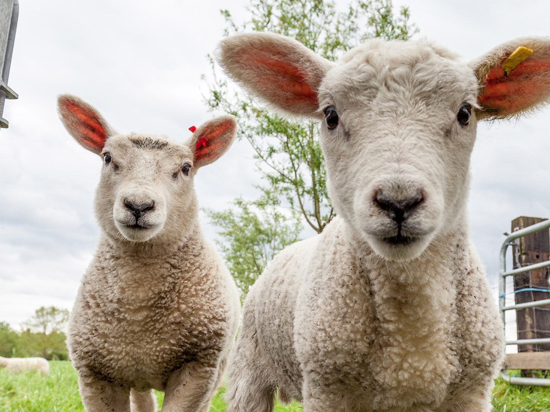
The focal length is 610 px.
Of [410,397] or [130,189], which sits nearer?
[410,397]

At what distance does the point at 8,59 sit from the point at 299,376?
186 centimetres

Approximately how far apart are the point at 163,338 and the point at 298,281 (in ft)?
3.15

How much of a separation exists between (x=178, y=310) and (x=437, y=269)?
173cm

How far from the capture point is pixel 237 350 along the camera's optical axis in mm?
3746

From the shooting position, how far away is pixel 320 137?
2.52m

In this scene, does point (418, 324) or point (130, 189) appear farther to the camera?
point (130, 189)

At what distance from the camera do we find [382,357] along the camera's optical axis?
2.33m

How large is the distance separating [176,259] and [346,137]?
1.81 m

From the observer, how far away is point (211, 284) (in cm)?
374

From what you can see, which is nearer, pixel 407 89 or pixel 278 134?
pixel 407 89

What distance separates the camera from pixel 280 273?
136 inches

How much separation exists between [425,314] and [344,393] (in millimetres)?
462

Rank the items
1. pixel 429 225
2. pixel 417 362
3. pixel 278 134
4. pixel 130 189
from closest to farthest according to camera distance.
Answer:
pixel 429 225 < pixel 417 362 < pixel 130 189 < pixel 278 134

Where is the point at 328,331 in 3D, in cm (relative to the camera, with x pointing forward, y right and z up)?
(239, 22, -49)

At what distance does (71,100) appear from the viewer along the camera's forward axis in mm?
4079

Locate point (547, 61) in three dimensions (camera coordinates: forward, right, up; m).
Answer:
(2.42, 1.12, 0.60)

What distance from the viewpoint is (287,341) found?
2.97 meters

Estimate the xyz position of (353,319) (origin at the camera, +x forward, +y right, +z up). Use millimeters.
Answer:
(2367, 311, -444)

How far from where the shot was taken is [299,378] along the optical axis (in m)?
2.89

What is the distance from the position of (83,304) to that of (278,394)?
128 centimetres

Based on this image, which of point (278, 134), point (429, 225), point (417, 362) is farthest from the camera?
point (278, 134)

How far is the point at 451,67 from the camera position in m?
2.28
